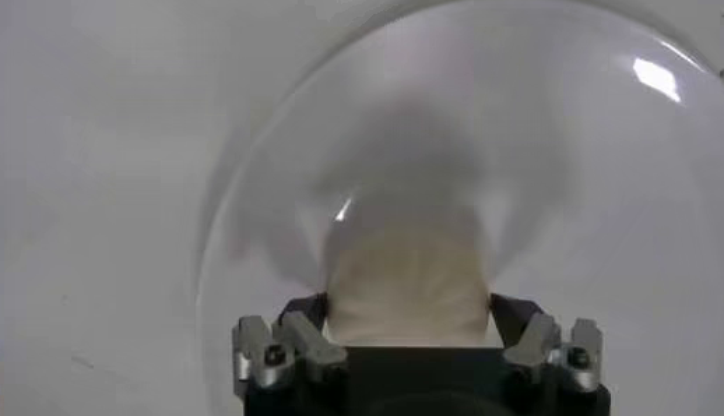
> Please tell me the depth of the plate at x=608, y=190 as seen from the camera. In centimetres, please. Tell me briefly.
About 24.2cm from the camera.
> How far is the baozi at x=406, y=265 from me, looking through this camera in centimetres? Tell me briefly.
Somewhere near 24.2cm.
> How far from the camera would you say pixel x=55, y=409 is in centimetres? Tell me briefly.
It's roughly 24.3cm from the lens.
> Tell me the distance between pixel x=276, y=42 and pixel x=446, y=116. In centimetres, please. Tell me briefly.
I'd say 9.5cm.
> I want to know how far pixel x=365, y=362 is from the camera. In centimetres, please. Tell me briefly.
Depth: 15.8cm.
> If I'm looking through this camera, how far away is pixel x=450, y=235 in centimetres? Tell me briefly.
24.0cm from the camera.
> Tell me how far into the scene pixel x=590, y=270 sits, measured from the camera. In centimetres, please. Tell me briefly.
The camera is 24.7cm from pixel x=590, y=270.
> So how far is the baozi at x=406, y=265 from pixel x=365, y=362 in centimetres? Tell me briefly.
I get 9.0cm.
